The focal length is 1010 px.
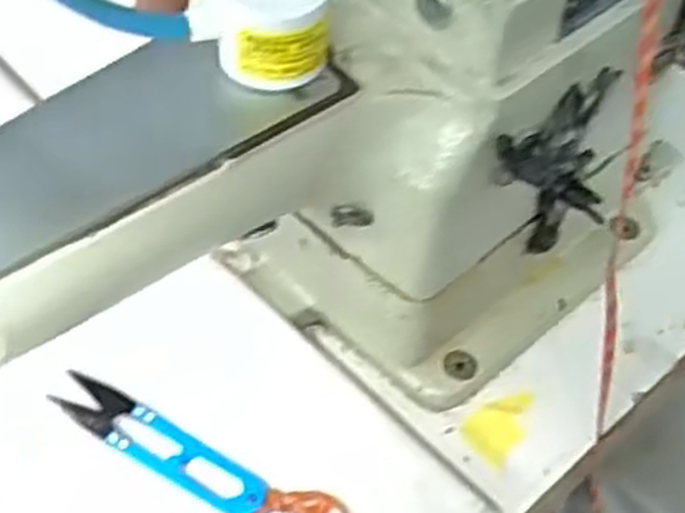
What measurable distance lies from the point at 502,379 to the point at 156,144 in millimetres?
209

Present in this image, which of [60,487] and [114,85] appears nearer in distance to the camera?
[114,85]

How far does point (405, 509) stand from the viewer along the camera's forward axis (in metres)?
0.385

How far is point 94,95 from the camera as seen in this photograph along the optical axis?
33.0 cm

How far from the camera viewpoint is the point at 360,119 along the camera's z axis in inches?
13.49

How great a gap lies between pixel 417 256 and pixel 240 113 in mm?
94

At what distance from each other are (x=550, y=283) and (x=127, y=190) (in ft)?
0.766

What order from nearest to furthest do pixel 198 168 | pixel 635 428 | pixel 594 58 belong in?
pixel 198 168 → pixel 594 58 → pixel 635 428

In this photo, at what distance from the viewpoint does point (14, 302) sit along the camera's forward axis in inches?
11.50

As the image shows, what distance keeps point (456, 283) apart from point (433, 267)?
0.034 m

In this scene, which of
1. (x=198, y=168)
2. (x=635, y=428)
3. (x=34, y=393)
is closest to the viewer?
(x=198, y=168)

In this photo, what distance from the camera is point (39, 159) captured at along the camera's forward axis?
312 millimetres

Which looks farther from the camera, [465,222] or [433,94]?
[465,222]

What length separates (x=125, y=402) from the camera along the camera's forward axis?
412 millimetres

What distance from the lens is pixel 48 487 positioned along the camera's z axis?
38.8 centimetres

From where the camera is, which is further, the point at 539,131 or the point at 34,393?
the point at 34,393

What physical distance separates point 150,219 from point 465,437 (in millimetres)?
188

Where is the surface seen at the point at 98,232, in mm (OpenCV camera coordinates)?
(-72, -7, 303)

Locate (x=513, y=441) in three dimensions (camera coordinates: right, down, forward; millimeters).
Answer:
(75, 81, 436)

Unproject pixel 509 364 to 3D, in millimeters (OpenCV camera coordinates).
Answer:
(77, 50, 458)

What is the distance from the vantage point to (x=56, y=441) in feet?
1.315

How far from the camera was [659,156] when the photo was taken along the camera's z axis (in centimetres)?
52.8

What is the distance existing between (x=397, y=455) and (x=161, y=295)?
4.92 inches
